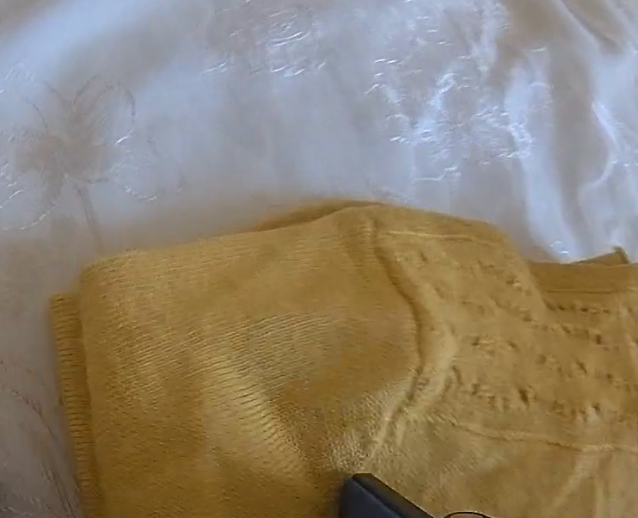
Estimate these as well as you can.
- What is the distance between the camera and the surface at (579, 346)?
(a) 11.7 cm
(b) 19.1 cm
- b
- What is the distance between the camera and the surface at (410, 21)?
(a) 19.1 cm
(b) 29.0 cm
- b
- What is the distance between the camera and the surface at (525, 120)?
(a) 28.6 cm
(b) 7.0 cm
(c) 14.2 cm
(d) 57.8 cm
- a
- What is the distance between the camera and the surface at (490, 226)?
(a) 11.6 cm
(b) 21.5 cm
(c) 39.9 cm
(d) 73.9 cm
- b
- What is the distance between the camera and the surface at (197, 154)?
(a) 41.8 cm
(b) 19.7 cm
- b
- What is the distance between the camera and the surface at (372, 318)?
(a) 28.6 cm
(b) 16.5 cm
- b
